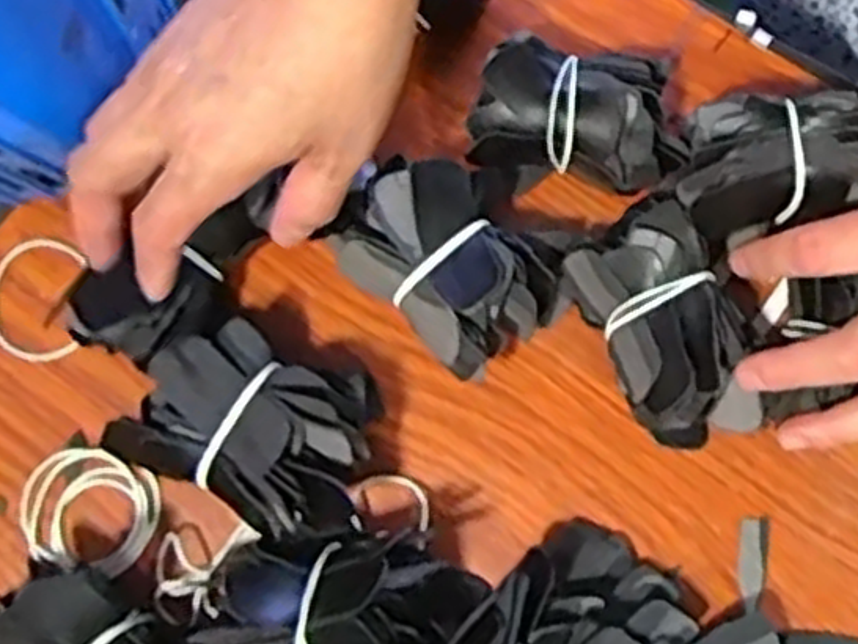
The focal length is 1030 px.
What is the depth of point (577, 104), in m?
0.433
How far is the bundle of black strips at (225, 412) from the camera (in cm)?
42.3
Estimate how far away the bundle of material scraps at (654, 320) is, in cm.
43.4
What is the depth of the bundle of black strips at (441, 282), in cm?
44.1
